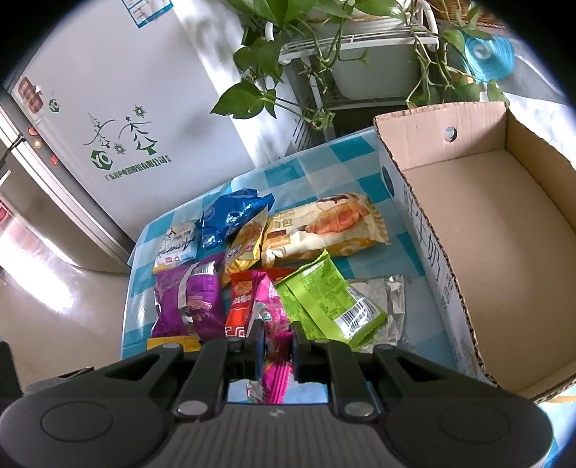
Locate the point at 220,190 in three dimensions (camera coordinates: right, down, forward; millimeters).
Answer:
(-109, -71, 456)

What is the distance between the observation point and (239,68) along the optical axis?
39.1 cm

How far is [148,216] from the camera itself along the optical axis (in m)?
0.657

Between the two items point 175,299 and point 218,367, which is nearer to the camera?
point 218,367

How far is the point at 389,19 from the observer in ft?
0.980

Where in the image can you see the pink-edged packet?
(272,334)

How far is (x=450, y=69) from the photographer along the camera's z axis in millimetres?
325

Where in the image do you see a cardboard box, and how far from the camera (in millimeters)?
[460, 148], 298 millimeters

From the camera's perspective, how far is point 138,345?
28.7 centimetres

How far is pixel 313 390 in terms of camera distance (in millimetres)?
206

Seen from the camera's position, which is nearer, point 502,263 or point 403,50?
point 502,263

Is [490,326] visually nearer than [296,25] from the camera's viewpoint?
Yes

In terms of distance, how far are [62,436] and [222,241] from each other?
0.934 ft

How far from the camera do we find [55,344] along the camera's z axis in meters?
0.778

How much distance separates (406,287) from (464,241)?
0.076m

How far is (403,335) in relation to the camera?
213 mm

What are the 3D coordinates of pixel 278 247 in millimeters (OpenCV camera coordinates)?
(-9, 12, 267)

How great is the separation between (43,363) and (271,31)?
4.261ft

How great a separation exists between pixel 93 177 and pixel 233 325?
1.919ft
